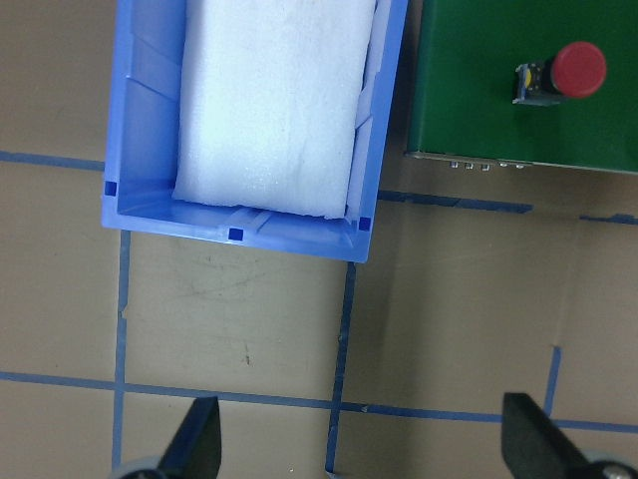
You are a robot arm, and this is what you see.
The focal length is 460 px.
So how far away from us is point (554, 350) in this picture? around 514 mm
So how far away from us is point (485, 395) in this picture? around 520 mm
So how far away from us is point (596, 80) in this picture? around 314 mm
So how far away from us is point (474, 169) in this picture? around 479 mm
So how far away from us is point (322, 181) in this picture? around 444 mm
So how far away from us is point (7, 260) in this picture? around 483 mm
